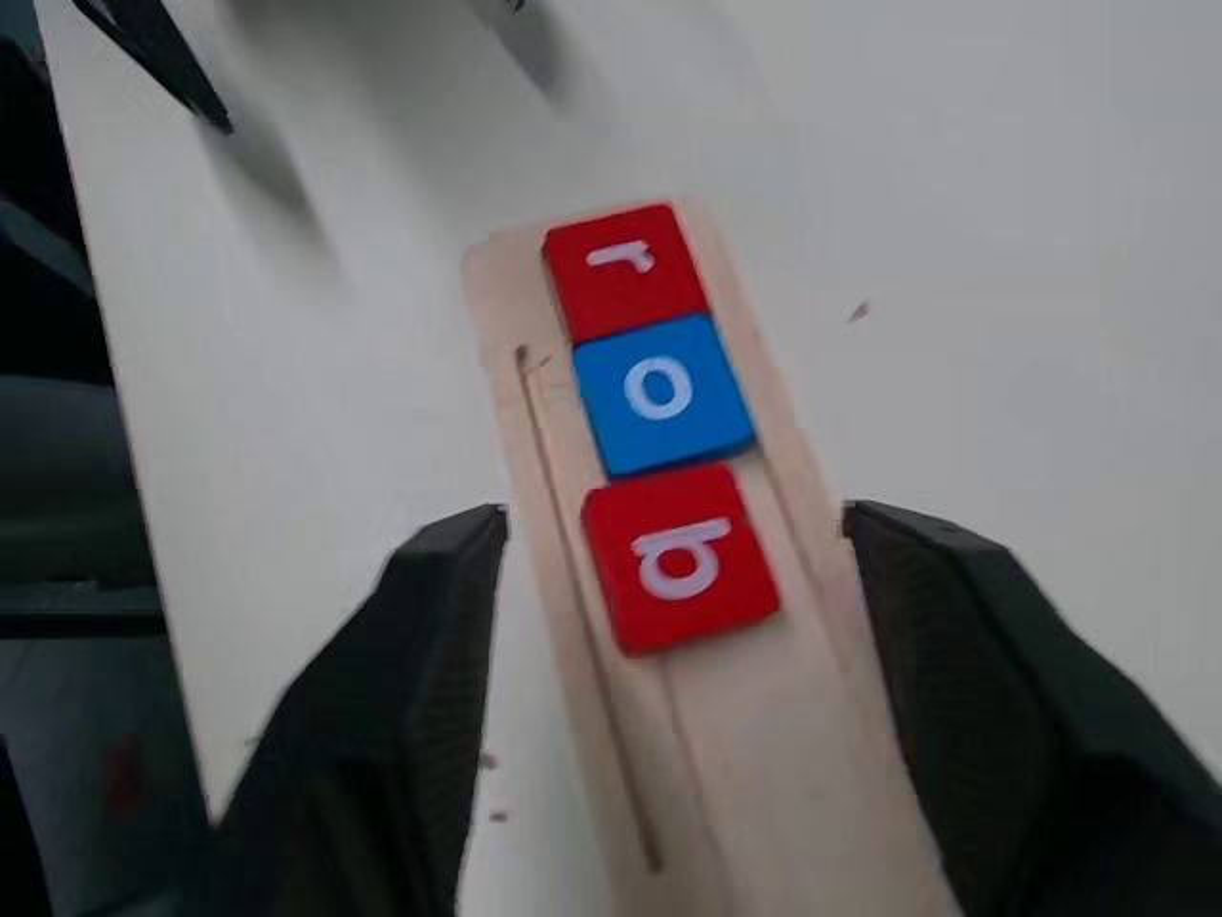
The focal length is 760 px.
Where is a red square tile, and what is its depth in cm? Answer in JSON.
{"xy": [680, 562], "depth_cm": 14.8}
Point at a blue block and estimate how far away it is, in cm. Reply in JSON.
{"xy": [659, 386], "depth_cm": 16.3}
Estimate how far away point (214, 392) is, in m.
0.180
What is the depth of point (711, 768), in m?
0.141
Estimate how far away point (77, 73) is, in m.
0.226
